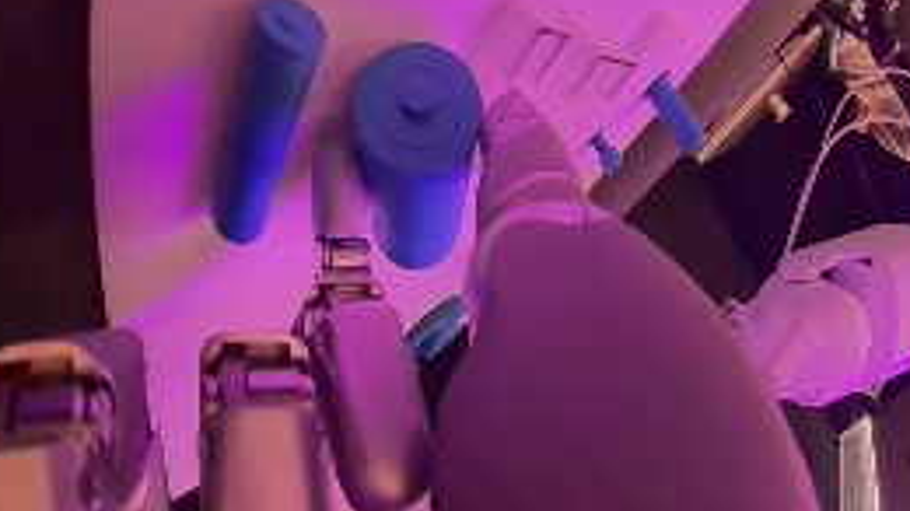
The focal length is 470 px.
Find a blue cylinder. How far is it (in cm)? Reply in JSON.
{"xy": [285, 43], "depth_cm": 7.6}
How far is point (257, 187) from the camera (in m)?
0.10
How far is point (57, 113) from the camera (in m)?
0.07
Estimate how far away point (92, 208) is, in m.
0.09
